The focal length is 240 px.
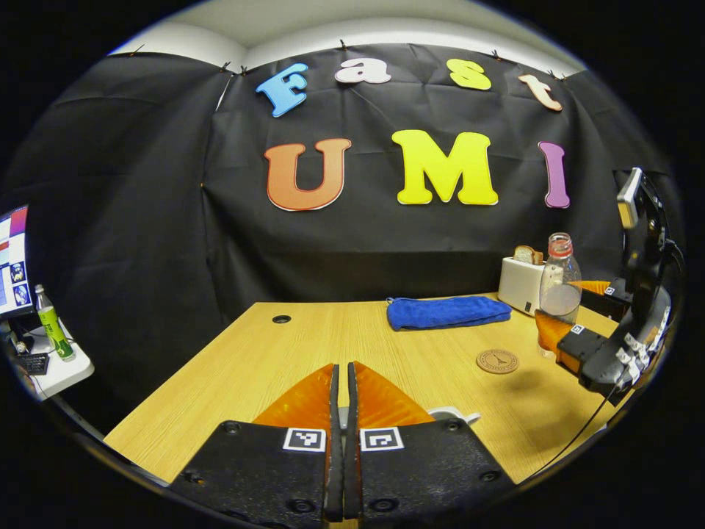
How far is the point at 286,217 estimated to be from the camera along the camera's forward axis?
72.1 centimetres

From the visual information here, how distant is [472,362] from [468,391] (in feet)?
0.304

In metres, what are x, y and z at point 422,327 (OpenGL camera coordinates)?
(0.165, -0.166, -0.515)

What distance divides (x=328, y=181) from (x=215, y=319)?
0.707 metres

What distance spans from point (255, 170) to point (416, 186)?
55.5 centimetres

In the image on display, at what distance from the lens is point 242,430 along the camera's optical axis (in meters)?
0.061

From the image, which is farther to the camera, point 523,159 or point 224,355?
point 523,159

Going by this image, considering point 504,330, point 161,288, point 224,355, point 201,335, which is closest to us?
point 224,355

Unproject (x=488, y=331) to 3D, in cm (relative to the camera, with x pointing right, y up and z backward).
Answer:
(32.6, -17.9, -47.1)

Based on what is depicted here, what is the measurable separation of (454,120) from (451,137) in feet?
0.316

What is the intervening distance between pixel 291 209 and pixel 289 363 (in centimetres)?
53.5

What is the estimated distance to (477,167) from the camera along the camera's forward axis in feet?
2.078

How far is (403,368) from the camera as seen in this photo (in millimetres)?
372

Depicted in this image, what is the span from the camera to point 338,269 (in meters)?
0.722

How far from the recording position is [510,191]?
24.66 inches

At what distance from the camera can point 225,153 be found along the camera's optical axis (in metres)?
0.723

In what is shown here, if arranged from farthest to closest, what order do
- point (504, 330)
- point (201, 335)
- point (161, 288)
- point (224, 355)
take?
1. point (201, 335)
2. point (161, 288)
3. point (504, 330)
4. point (224, 355)

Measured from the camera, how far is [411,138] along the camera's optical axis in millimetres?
654

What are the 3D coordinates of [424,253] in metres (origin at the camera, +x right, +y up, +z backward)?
(0.218, 0.037, -0.684)

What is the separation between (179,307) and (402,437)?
2.788 feet

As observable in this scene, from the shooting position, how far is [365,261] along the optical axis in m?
0.707

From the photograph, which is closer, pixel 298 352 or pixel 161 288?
pixel 298 352

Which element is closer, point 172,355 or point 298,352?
point 298,352
